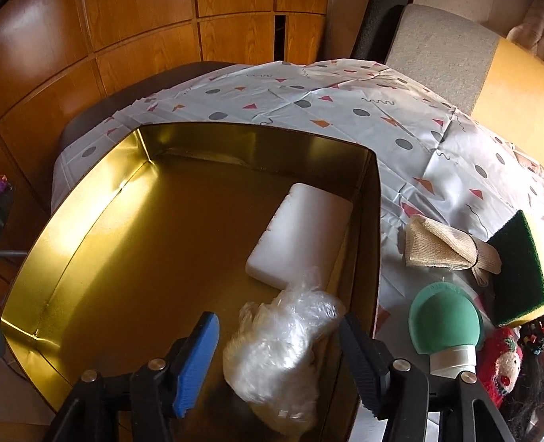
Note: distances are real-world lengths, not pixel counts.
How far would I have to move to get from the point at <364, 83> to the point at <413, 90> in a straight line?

Around 0.159 m

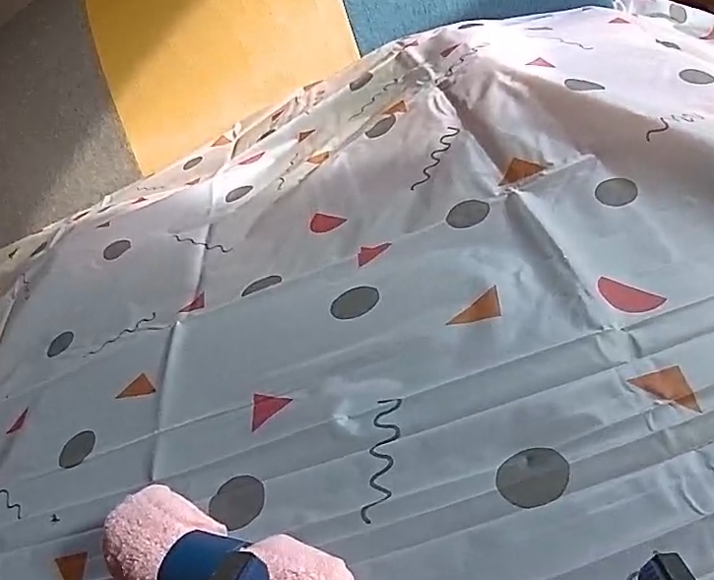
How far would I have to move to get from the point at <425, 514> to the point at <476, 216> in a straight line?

Around 0.221 m

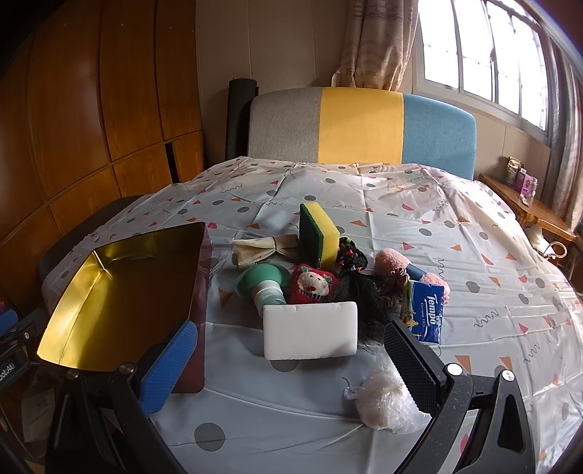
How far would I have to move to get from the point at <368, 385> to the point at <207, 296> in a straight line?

Around 0.237 m

